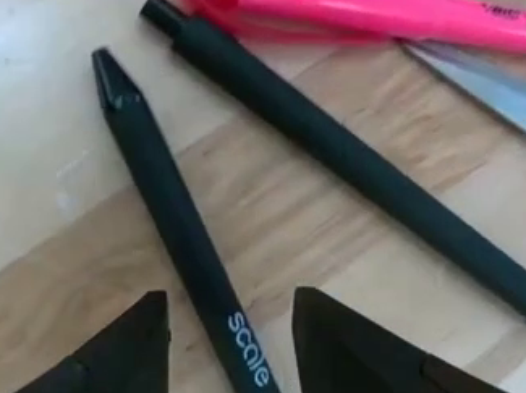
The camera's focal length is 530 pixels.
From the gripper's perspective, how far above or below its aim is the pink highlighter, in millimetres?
61 up
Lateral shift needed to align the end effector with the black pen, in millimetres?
9 left
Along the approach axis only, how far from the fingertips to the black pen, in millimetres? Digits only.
11
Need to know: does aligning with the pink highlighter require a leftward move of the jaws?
No
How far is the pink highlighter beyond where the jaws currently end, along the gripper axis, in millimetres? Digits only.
34
